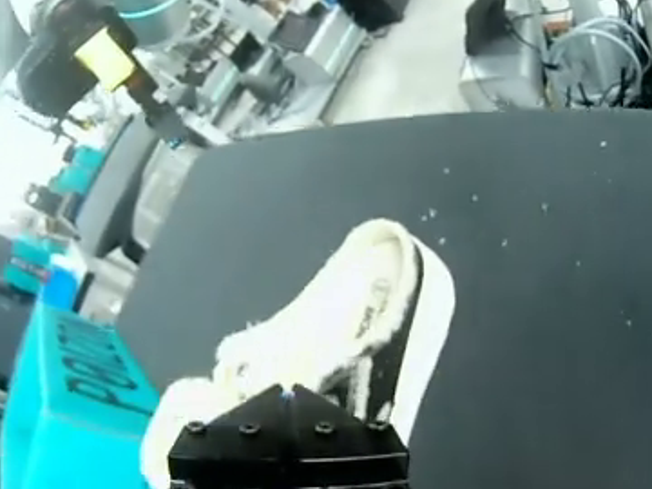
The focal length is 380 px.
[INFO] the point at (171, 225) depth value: 25.0 inches
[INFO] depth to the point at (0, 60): 128.4 inches
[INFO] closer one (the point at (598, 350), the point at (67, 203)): the point at (598, 350)
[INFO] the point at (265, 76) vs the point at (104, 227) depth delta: 40.6 inches
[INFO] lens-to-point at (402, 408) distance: 8.0 inches
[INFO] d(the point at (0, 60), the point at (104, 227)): 187.7 inches
